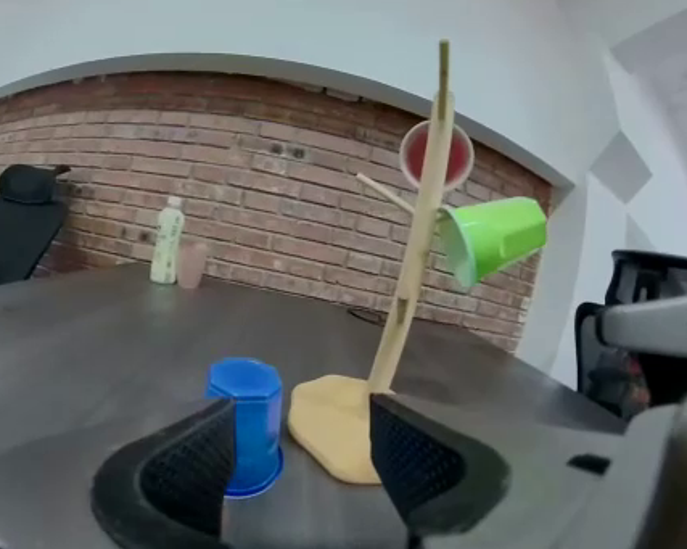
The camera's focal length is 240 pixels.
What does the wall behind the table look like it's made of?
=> It looks like it's made of bricks.
Looking at this photo, what's the depth of the blue cup near (243, 424)?
=> about 5.0 inches
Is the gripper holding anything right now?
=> It doesn't appear to be holding anything; its jaws are open, with a cup near the left one.
the depth at point (493, 90)?
=> about 26.3 inches
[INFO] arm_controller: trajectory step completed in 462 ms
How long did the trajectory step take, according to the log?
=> 462 ms
I'd like the distance from the camera to point (411, 211).
=> about 8.5 inches
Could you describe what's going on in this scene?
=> A robot gripper is reaching over a dark tabletop toward a blue cup and a wooden rack, which has a green cup and a reddish cup hanging on it. A bottle and a pinkish cup stand farther back on the table. Behind them is a brick wall framed by white walls, with dark chairs off to the sides.
